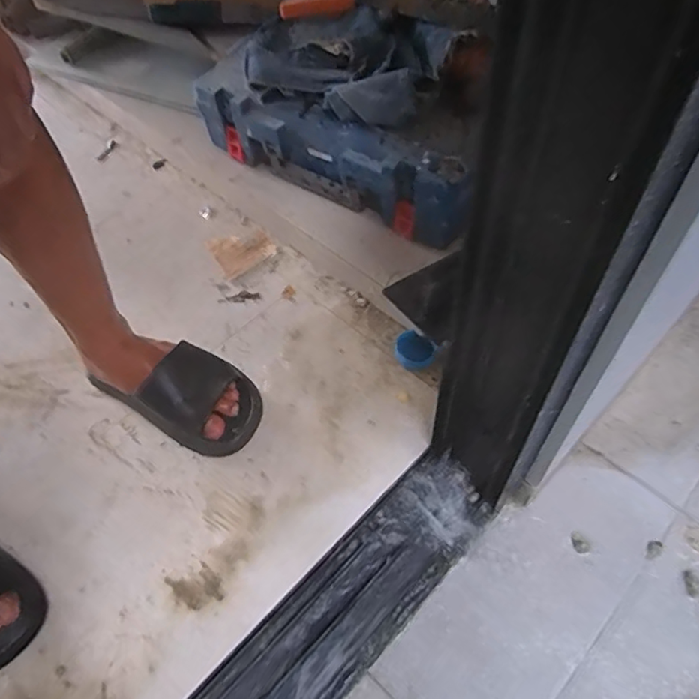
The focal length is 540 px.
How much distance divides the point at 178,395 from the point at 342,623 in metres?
0.34

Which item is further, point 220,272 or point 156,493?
point 220,272

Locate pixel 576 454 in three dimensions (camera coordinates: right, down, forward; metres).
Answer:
(0.308, 0.142, 0.738)

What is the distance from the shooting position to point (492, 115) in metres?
0.33

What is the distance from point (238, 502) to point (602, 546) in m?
0.45

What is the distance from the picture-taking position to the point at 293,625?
611mm

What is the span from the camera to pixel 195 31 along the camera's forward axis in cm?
112.5

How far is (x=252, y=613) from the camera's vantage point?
0.59 meters

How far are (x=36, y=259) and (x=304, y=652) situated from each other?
498 mm

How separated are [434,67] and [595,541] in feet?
2.22

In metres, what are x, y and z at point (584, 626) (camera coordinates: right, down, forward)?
(0.267, 0.315, 0.618)

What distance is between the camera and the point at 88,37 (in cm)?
125.1

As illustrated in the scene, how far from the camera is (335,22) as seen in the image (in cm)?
83.0

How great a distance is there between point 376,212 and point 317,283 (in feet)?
0.47

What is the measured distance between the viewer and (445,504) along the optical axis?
0.66 meters

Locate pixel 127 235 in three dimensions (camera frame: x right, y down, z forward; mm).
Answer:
(-391, -201, 957)

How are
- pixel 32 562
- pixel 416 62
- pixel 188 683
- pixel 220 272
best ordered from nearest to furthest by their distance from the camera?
pixel 188 683 → pixel 32 562 → pixel 416 62 → pixel 220 272

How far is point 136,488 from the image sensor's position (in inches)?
26.79

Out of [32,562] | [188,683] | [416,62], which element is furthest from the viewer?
[416,62]

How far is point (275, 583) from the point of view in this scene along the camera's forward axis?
0.61m

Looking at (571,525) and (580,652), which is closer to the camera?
(580,652)

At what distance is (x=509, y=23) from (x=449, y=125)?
547 mm

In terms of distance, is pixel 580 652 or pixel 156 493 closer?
pixel 580 652
